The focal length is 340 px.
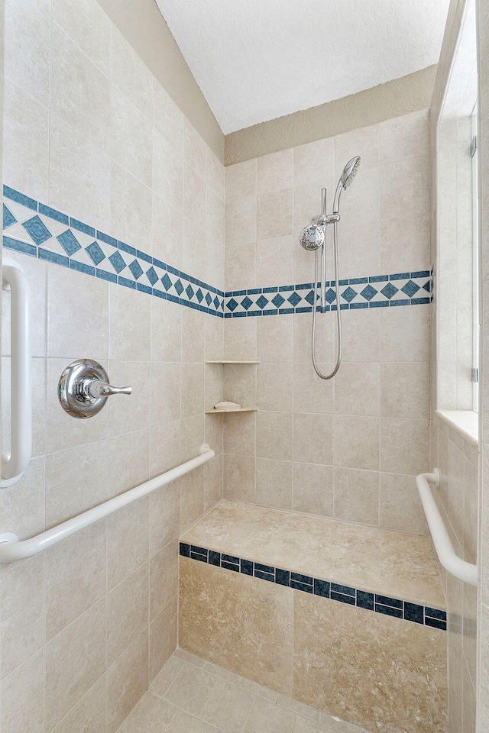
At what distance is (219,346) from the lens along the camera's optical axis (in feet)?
6.17

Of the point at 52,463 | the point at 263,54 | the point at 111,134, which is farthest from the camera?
the point at 263,54

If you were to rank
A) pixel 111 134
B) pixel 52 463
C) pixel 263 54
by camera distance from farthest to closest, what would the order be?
1. pixel 263 54
2. pixel 111 134
3. pixel 52 463

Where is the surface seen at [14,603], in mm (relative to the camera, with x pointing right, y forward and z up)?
(-568, 828, -585)

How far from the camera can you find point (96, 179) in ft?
3.54

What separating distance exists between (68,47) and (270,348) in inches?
53.3

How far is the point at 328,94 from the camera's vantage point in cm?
167

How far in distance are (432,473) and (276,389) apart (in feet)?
2.68

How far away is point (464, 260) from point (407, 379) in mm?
551

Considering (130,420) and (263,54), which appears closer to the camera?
(130,420)

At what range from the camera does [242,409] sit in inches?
70.1

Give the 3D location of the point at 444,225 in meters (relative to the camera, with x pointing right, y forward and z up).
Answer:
(0.78, 1.31, 0.55)

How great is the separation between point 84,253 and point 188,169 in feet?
2.70

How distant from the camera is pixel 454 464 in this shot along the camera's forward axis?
3.34 ft

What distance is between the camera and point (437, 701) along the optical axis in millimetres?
1074

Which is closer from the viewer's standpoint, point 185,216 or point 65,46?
point 65,46

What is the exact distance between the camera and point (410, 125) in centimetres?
156

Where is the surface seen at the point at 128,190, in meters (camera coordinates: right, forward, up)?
(-0.42, 1.21, 0.64)

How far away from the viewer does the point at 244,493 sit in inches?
73.8

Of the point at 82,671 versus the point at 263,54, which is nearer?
the point at 82,671

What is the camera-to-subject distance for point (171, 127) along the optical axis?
1.45m

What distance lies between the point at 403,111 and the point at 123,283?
153 cm

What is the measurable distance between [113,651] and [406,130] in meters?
2.42
